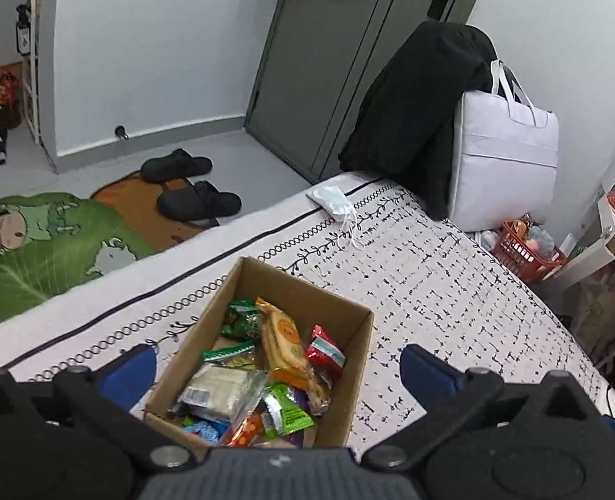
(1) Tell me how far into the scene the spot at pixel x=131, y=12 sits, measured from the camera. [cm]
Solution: 94.7
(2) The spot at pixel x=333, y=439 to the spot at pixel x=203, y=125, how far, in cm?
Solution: 152.1
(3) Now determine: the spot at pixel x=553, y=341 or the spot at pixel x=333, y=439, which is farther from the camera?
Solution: spot at pixel x=553, y=341
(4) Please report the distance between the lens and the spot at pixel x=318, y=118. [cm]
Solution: 144.9
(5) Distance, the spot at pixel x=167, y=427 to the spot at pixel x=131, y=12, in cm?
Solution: 125.5
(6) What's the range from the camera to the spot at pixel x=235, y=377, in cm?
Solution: 31.8
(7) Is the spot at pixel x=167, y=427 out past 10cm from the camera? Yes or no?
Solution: yes
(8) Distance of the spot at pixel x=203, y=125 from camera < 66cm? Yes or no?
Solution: no
